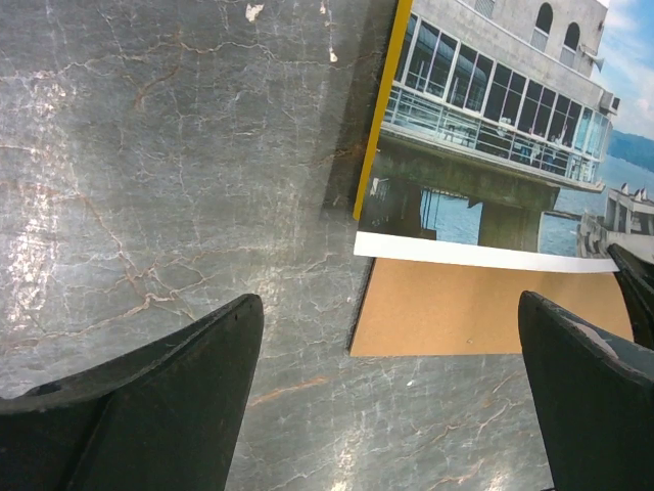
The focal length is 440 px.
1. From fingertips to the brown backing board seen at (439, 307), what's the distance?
21.3cm.
